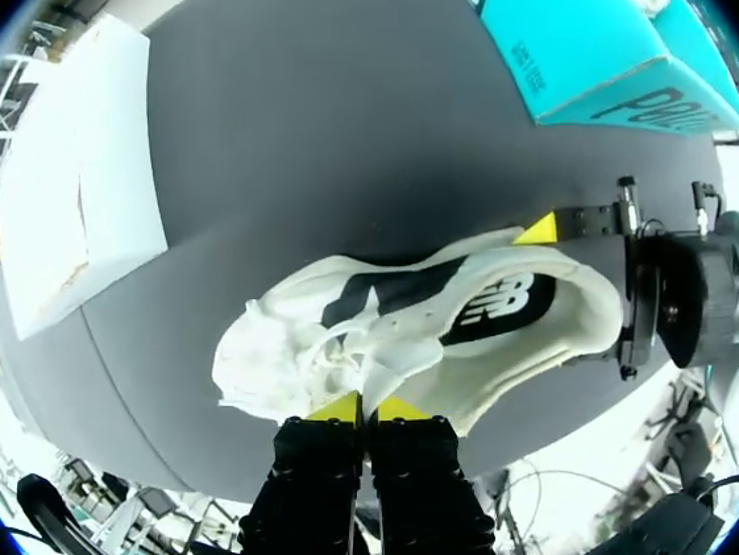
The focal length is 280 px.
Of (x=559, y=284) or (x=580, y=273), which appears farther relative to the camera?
(x=559, y=284)

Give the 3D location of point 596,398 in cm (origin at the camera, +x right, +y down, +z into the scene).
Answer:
(30.0, 15.7, 24.9)

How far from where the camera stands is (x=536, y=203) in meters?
0.204

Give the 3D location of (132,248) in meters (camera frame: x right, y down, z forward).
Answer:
(-0.195, -0.026, 0.167)

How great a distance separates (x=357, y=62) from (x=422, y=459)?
10.25 inches

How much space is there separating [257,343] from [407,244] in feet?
0.437

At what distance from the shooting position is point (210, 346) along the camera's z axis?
0.770ft

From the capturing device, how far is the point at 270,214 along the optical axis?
0.210m

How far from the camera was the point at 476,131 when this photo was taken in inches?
7.58

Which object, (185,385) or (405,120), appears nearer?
(405,120)

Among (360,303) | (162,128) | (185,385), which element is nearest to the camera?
(360,303)

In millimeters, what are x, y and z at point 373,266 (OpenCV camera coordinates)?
(3, -8, 210)

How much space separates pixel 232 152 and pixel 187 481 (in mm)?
491

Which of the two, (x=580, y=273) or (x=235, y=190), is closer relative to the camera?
(x=580, y=273)

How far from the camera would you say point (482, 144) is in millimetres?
195

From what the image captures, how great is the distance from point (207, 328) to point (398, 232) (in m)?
0.197

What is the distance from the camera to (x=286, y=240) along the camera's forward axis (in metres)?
0.214

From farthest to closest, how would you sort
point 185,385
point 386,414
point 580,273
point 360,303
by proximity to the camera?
point 185,385 → point 360,303 → point 580,273 → point 386,414

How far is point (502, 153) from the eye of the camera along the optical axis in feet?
0.642

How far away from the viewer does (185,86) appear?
0.182 metres

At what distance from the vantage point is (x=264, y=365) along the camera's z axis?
0.576 ft

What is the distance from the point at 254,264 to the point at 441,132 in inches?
7.32

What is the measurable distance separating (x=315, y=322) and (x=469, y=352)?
0.109 metres
